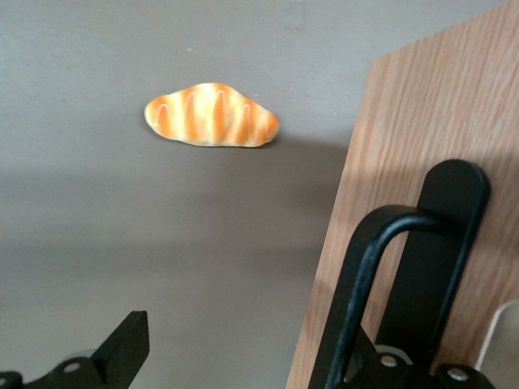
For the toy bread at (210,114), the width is 6.2 cm.
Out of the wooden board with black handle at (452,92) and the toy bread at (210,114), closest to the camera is the wooden board with black handle.
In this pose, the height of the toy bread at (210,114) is 3.8 cm.
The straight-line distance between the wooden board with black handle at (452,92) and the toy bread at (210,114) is 21.7 cm.
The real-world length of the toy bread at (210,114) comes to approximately 13.0 cm.
